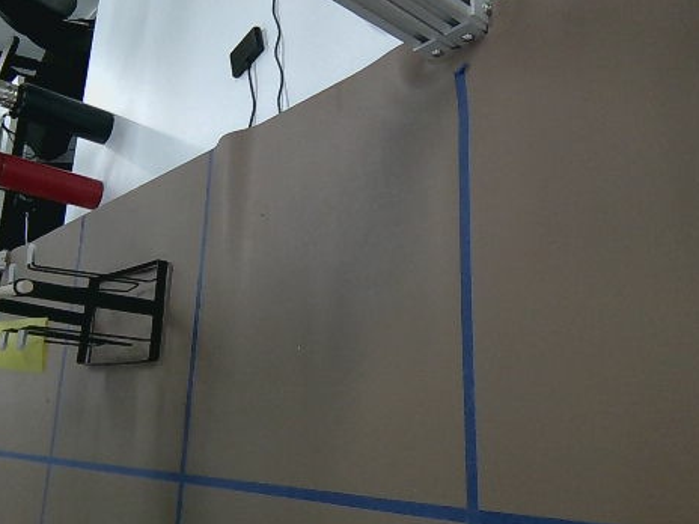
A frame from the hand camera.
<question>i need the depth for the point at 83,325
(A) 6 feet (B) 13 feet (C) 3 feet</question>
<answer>(C) 3 feet</answer>
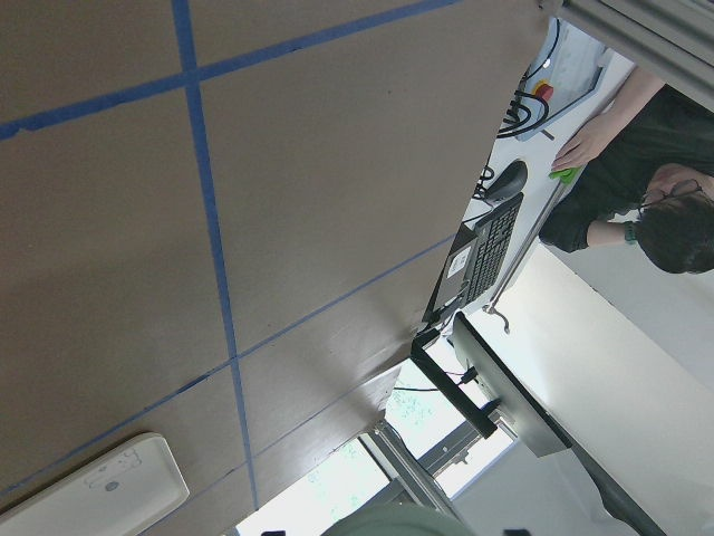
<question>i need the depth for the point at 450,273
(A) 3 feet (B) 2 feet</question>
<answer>(A) 3 feet</answer>
